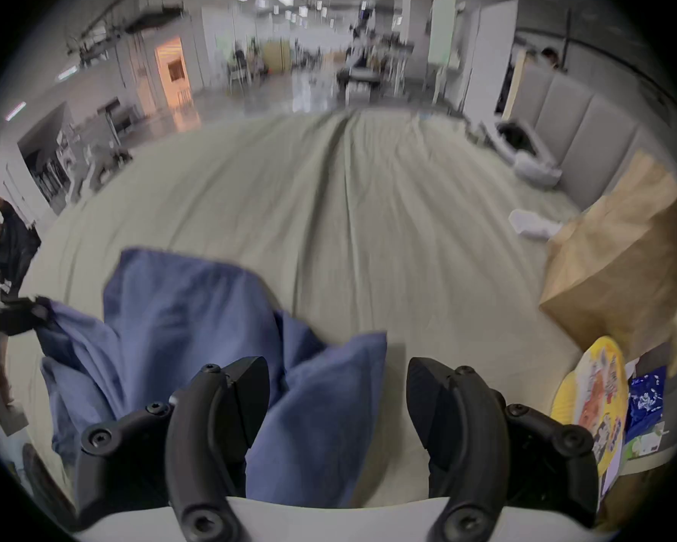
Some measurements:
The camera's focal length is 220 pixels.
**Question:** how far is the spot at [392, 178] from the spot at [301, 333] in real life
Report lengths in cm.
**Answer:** approx. 26.7 centimetres

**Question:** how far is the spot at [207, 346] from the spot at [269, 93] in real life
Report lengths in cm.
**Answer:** approx. 384.3 centimetres

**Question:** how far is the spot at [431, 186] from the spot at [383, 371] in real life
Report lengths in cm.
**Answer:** approx. 28.2 centimetres

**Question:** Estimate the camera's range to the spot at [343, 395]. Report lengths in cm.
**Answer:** approx. 14.3 centimetres

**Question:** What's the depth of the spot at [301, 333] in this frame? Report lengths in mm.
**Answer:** approx. 178 millimetres

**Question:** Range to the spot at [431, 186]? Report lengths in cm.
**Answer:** approx. 30.7 centimetres

